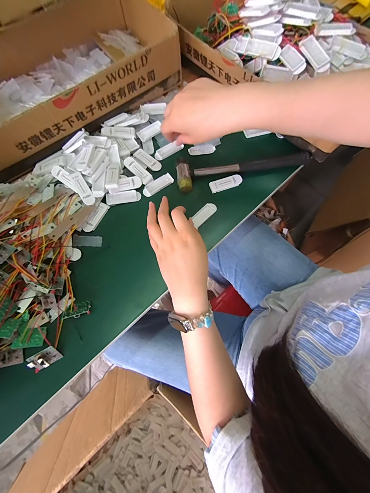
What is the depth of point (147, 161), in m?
0.359
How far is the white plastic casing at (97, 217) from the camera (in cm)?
33.2
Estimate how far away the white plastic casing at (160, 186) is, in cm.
35.2
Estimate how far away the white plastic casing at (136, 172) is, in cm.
35.1
